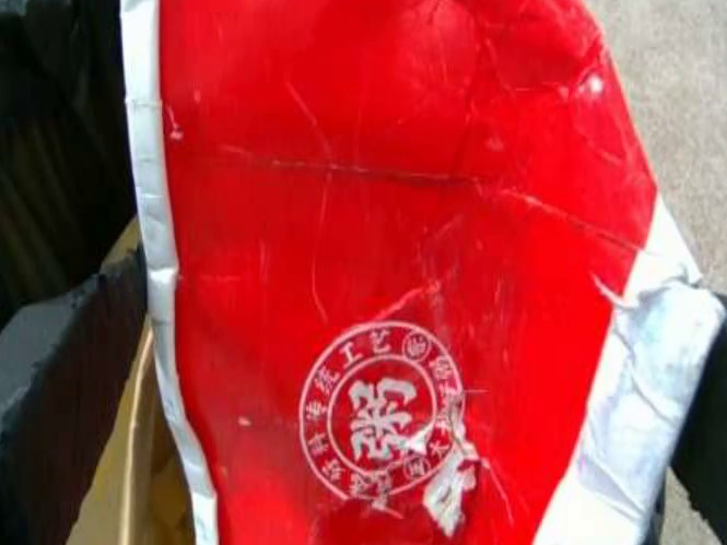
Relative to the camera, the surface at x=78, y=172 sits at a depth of 20.6 cm.
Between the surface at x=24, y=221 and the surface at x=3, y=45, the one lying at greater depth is the surface at x=24, y=221.
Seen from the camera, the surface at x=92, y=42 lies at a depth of 18.5 cm.
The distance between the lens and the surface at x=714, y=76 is 84.7 cm.
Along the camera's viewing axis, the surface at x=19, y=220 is 19.5 cm out.
